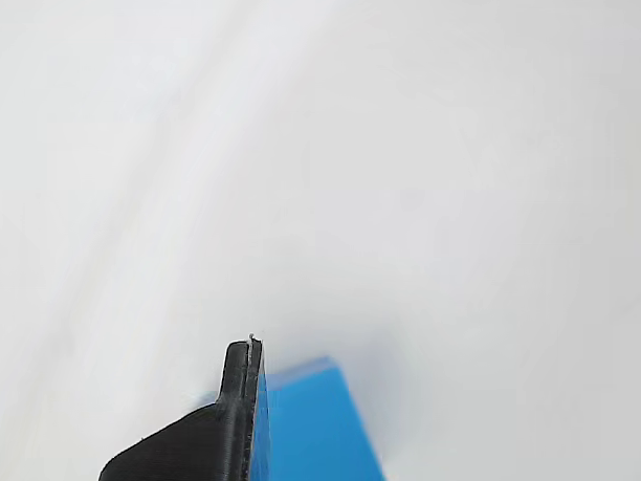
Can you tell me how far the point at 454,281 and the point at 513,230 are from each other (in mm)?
34

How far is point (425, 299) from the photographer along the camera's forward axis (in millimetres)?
288

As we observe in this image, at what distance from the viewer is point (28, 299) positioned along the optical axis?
0.279 metres

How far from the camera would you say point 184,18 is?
0.981ft

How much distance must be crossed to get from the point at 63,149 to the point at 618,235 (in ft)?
0.802

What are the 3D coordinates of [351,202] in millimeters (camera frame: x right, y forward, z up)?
(12, 291, 15)

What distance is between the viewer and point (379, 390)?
28.2 cm

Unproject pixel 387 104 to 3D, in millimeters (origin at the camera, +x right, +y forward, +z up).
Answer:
(28, 298, 57)

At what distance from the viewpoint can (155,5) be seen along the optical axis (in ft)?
0.980

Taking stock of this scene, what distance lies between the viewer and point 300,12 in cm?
30.2

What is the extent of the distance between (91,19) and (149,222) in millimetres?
99

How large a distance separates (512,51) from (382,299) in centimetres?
12.5

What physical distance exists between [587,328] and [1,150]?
267 millimetres

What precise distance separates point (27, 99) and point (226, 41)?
9.3cm

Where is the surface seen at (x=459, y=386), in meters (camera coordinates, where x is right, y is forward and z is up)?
(0.056, 0.284, -0.059)

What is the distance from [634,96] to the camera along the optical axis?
305 mm

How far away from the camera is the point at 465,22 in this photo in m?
0.305

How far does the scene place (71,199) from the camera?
286mm
